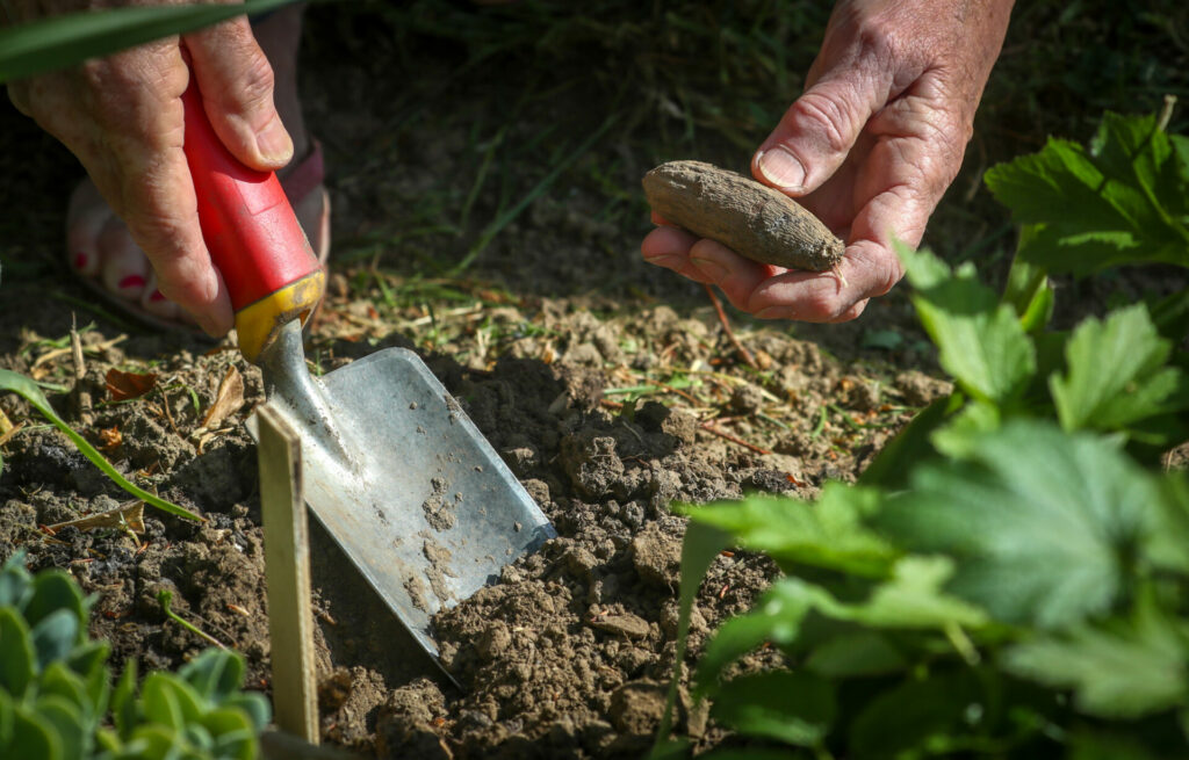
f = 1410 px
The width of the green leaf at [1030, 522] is 3.0in.
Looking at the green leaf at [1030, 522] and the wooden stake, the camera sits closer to the green leaf.
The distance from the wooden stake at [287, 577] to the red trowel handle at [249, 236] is 8.9in.
